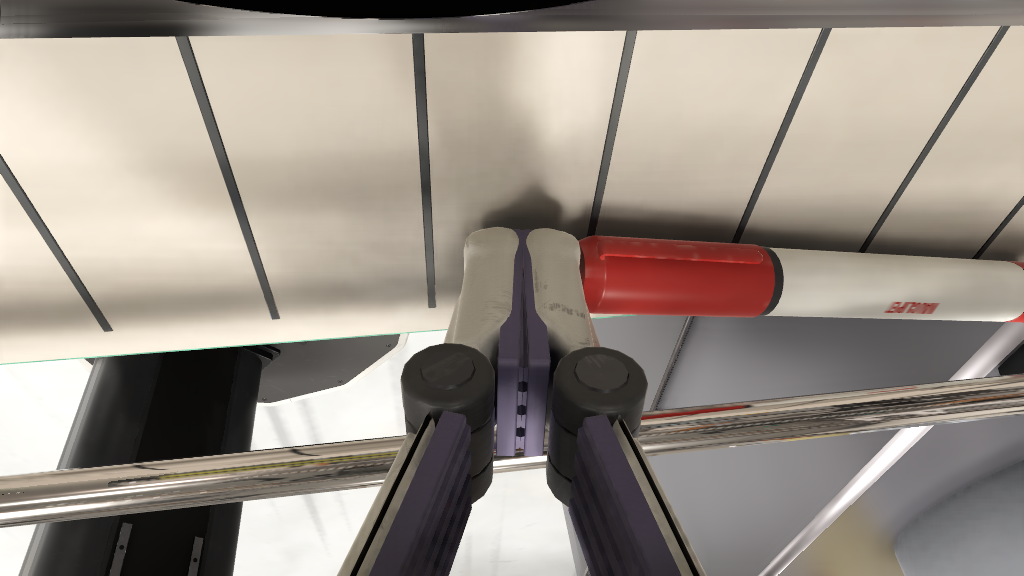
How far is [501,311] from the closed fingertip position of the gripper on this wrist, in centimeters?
2.2

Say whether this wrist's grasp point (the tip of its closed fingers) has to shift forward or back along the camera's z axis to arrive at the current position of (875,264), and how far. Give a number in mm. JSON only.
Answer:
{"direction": "forward", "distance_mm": 23}

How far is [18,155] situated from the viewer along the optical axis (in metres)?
0.115

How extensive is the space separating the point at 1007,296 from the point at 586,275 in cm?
11.8

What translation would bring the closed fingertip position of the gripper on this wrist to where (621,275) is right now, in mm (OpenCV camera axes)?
(22, -7, 3)

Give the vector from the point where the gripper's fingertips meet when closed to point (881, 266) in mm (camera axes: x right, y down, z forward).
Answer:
(90, -10, 23)

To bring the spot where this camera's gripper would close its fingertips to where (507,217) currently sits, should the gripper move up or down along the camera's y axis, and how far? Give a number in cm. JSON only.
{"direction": "up", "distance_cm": 2.0}

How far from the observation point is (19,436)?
1528 millimetres

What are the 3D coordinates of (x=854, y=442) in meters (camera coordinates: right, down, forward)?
(0.179, 0.081, 0.334)

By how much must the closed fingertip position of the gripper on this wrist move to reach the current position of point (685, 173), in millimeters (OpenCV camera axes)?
(36, -30, 5)

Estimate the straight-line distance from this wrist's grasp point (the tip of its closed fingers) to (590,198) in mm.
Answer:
30

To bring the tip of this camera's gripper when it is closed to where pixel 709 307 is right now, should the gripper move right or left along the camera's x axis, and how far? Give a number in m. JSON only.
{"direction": "right", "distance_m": 0.044}

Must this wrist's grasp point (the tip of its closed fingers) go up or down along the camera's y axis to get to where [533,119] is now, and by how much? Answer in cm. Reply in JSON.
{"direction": "up", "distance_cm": 3.7}

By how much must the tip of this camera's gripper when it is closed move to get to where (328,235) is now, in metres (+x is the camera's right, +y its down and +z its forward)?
(-0.042, -0.016, 0.003)

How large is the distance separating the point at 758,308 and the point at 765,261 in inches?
0.44

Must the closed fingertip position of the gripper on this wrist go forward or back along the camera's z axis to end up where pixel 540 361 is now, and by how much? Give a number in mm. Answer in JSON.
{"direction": "back", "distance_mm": 31}

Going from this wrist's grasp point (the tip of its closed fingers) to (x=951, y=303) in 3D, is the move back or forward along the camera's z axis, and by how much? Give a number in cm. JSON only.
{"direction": "forward", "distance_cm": 2.8}

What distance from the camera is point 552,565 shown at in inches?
108.18

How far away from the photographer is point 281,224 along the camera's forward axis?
0.443ft
